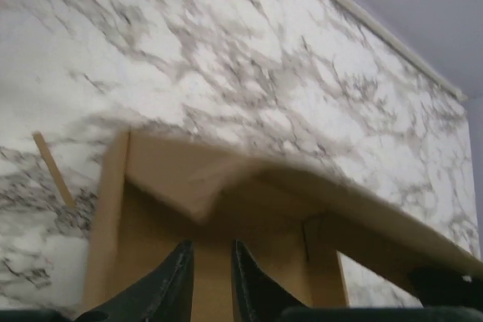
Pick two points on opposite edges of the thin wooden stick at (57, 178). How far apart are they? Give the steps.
Real size: about 5.0 cm
Endpoints: (35, 132), (72, 207)
Size in the image = sqrt((72 - 35)^2 + (207 - 132)^2) = 84 px
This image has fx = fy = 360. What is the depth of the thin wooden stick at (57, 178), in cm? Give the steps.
Depth = focal length * real size / size in the image = 360 * 5.0 / 84 = 21.4 cm
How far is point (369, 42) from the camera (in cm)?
48.6
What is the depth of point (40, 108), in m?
0.220
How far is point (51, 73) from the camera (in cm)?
22.7
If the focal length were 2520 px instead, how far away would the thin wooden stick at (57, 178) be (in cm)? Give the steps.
Depth = focal length * real size / size in the image = 2520 * 5.0 / 84 = 150.0 cm
